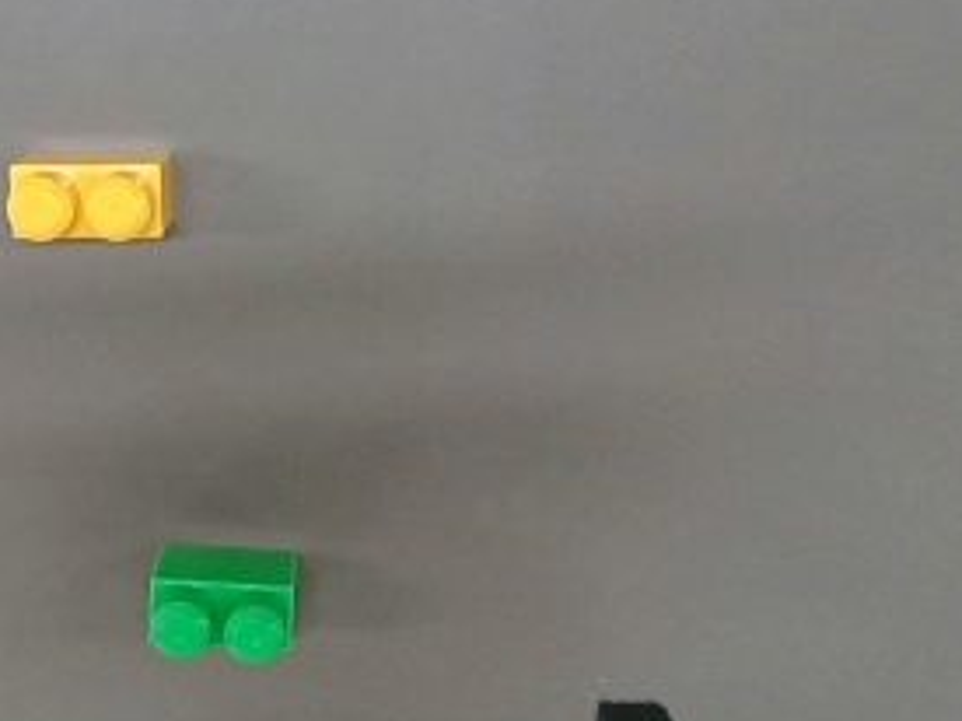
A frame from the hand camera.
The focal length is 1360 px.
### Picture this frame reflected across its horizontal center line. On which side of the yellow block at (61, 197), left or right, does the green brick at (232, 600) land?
Right.

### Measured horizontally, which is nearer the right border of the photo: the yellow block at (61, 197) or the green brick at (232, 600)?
The green brick.

